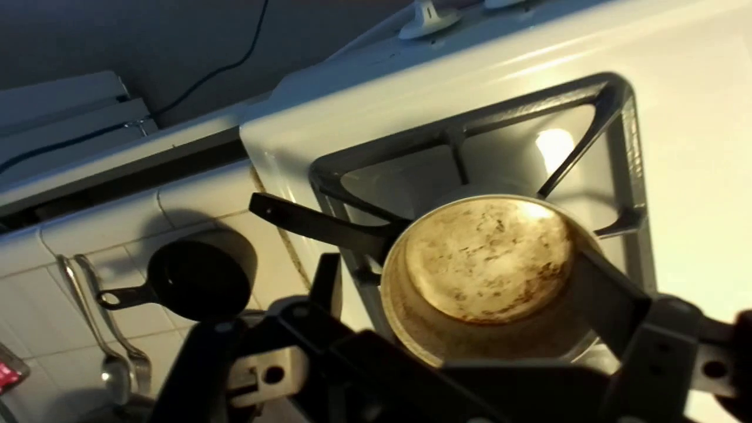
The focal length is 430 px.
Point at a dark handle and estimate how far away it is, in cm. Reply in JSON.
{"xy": [316, 223], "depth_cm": 30.4}
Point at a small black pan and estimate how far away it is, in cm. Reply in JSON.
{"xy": [202, 278], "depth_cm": 40.7}
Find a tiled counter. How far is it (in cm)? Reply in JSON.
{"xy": [34, 312], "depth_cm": 50.8}
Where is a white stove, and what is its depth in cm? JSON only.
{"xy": [700, 147], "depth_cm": 33.1}
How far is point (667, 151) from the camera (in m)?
0.34
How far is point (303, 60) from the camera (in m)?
1.26
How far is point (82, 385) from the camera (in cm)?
55.7
